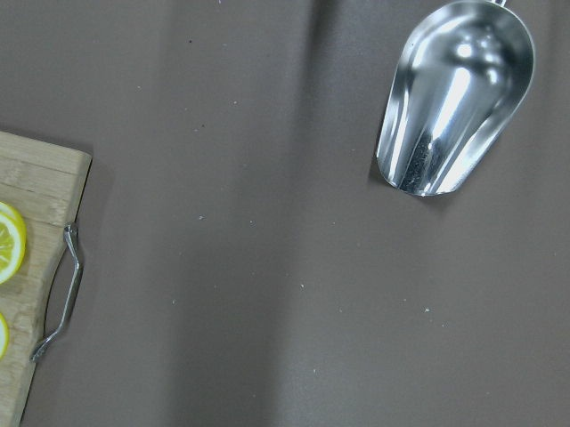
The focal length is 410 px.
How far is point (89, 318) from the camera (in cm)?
35.2
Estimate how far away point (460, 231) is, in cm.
34.1
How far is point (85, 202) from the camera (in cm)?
35.8
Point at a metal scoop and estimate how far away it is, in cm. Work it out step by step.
Location: (454, 98)
Edges: (399, 60), (502, 129)
Span in the image = sqrt((502 - 399)^2 + (129 - 60)^2) = 124 px
Real span ≈ 9.6 cm
Distance from the camera = focal length * real span / span in the image = 410 * 9.6 / 124 = 31.7 cm
